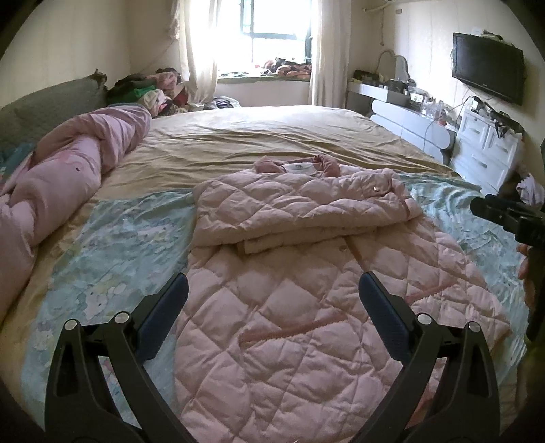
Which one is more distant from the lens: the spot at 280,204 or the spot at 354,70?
spot at 354,70

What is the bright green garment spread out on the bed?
The garment spread out on the bed is dusty pink rather than bright green, and it appears to be a pair of trousers with a shirt or jacket folded at the top.

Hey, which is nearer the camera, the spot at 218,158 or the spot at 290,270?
spot at 290,270

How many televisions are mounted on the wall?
One television

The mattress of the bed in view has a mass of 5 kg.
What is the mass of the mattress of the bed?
The mattress has a mass of 5 kg.

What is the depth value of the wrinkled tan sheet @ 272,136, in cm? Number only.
86.9

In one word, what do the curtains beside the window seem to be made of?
Fabric

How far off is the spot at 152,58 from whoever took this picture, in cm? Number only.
176.4

